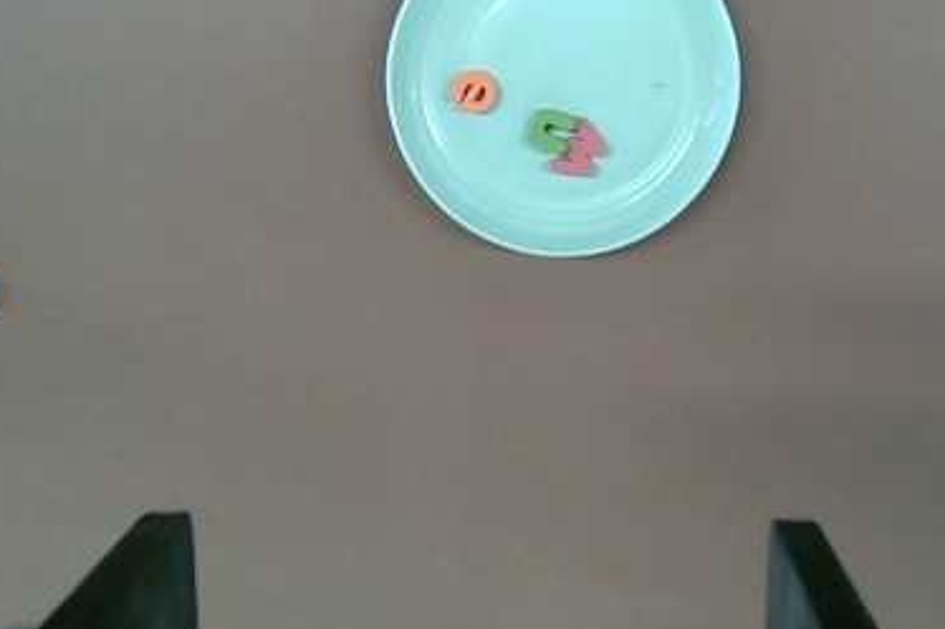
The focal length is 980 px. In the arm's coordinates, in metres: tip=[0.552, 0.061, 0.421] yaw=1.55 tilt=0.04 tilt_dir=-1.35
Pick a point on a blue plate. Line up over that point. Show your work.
Blue plate: at (595, 18)
Spot straight below the gripper: (555, 198)
Error right in the image ≈ 0.024 m
Error up in the image ≈ 0.104 m
Image right, in the arm's axes = (cos(yaw), sin(yaw)) = (cos(1.55), sin(1.55)) = (0.021, 1.000)
Image up, in the arm's axes = (-sin(yaw), cos(yaw)) = (-1.000, 0.021)
Move = error right * image right + error up * image up = 0.024 * (0.021, 1.000) + 0.104 * (-1.000, 0.021) = (-0.103, 0.026) m
Goal = tip + move = (0.552, 0.061) + (-0.103, 0.026) = (0.449, 0.087) m
Length of the move = sqrt((-0.103)^2 + 0.026^2) = 0.106 m
Lined up to begin with (within 0.02 m)? 0.106 >= 0.02, so no
